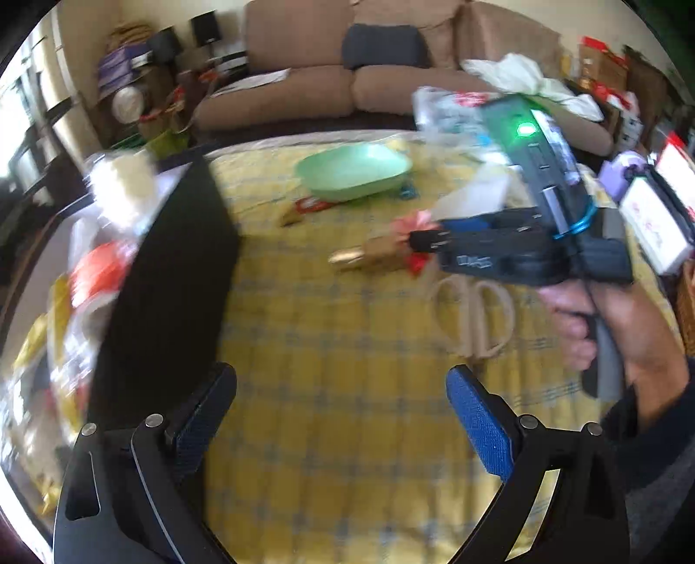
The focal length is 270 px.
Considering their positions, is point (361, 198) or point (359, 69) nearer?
point (361, 198)

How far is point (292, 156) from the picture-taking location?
0.380 meters

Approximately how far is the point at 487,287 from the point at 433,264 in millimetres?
56

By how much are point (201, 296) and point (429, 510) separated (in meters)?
0.229

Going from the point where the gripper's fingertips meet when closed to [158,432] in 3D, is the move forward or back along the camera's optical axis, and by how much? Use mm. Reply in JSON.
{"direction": "back", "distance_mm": 74}

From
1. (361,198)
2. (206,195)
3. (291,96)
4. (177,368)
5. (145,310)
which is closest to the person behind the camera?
(145,310)

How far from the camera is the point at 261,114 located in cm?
78.1

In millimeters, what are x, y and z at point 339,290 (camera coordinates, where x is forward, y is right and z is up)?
(232, -2, -2)

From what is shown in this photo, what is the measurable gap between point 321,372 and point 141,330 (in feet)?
0.421

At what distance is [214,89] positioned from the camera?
31.56 inches

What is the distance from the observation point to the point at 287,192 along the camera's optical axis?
323mm

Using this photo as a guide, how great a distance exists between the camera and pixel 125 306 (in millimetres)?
104

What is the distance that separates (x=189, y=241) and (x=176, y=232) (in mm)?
17

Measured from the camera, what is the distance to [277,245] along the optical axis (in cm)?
26.8

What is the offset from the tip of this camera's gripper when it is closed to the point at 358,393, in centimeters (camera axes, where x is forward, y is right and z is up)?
(5.1, 1.2, -4.1)

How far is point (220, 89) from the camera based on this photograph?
2.721 feet

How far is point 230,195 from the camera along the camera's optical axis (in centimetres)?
33.3

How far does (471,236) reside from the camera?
0.151 meters

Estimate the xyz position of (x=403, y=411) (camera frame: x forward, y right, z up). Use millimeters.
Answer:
(172, 44, -87)

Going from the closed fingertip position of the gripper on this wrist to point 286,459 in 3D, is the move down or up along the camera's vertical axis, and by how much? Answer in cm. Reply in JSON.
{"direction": "down", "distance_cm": 8.5}

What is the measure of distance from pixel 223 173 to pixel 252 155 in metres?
0.063

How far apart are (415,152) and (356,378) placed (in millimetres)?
329

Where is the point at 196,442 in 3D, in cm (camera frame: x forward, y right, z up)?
(6.5, -4.6, -4.9)

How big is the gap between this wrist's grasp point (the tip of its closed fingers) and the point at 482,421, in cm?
7.6

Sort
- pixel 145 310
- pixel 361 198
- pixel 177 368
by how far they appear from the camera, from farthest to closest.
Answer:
pixel 361 198 → pixel 177 368 → pixel 145 310

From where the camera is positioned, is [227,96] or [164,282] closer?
[164,282]
